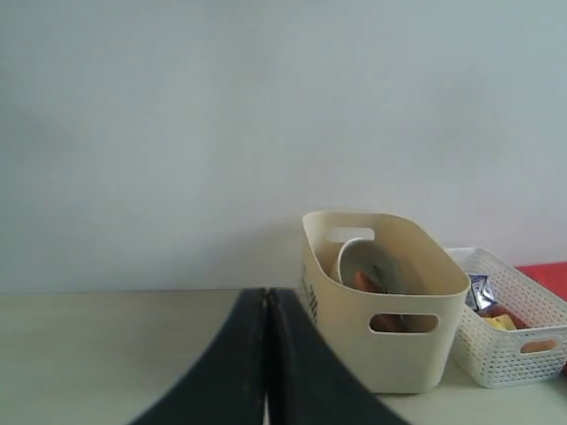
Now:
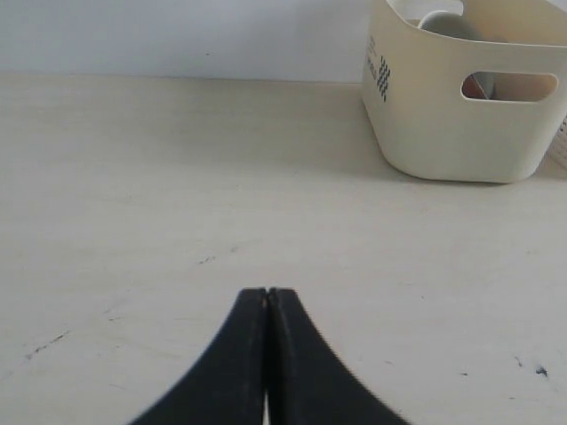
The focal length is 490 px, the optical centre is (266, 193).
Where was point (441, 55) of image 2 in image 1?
[351, 301]
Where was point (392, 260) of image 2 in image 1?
out of view
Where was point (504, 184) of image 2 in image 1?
[417, 394]
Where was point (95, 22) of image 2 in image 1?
[74, 252]
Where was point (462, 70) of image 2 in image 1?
[367, 312]
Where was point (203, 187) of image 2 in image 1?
hidden
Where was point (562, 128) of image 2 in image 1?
[458, 339]
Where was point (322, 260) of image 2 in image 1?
out of view
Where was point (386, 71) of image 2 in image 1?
[315, 300]
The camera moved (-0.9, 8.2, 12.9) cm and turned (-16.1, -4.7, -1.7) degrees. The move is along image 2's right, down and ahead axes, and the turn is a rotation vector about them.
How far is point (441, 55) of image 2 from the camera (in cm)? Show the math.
Match in image 1: (351, 301)
Lens distortion: small
Corrected for the turn = (351, 301) rotated by (16.1, 4.7, 1.7) degrees = (390, 165)
Disparity in y = 165 - 55 = 110 px
Pixels from centre = 165 - 193 = -28 px
Depth = (focal length * move down - pixels from centre * move ahead) / disparity = (490 * 8.2 - (-28) * 12.9) / 110 = (4018 - (-361.2)) / 110 = 4379.2 / 110 = 39.8 cm
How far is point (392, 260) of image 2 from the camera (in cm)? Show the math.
Match in image 1: out of view, so can't triangulate
Depth by eye: about 38.3 cm
